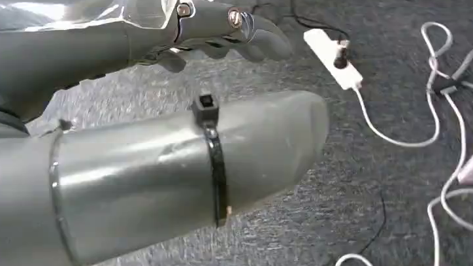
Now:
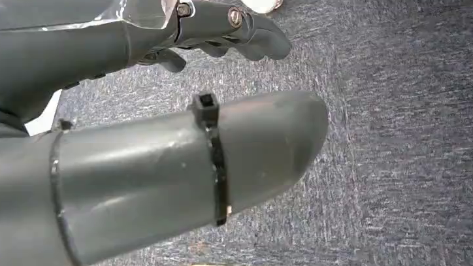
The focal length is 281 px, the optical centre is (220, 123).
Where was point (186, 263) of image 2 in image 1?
out of view
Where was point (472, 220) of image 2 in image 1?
[315, 224]
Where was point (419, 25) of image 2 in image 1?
[288, 78]
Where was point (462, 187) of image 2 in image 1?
[310, 200]
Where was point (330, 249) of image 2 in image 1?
[214, 258]
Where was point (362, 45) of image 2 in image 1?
[249, 88]
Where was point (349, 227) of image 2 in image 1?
[230, 237]
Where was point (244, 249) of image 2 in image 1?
[138, 265]
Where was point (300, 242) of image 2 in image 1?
[190, 254]
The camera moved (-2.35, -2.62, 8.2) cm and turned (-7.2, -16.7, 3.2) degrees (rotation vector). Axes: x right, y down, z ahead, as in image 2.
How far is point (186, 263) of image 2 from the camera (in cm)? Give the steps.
In image 1: out of view, so can't triangulate
Depth by eye ≈ 59.5 cm
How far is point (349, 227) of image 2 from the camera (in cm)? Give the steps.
In image 1: (230, 237)
Lens distortion: small
Corrected for the turn = (230, 237) rotated by (7.2, 16.7, -3.2) degrees = (319, 200)
Disparity in x = 319 − 349 = -30 px
Pixels from centre = 319 − 220 = 99 px
Depth = (focal length × move right − pixels from centre × move ahead) / disparity = (281 × (-2.35) − 99 × 8.2) / (-30) = (-660.35 − 811.8) / (-30) = -1472.15 / (-30) = 49.1 cm
